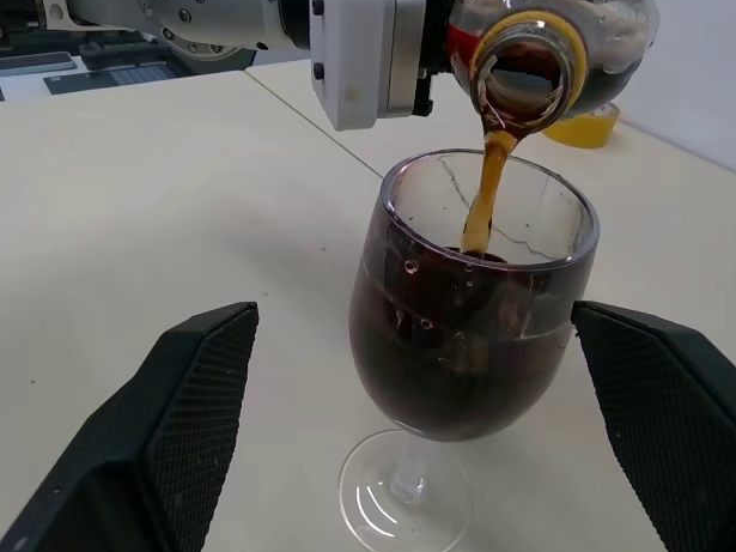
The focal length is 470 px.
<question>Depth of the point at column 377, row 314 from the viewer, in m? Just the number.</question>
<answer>0.144</answer>
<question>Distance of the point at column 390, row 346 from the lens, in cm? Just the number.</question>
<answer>14.2</answer>
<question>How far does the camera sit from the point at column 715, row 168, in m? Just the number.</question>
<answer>0.589</answer>
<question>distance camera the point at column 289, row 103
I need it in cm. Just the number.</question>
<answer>59.6</answer>
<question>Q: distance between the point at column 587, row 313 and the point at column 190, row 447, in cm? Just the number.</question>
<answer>7.9</answer>
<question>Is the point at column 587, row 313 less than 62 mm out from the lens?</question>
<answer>Nope.</answer>
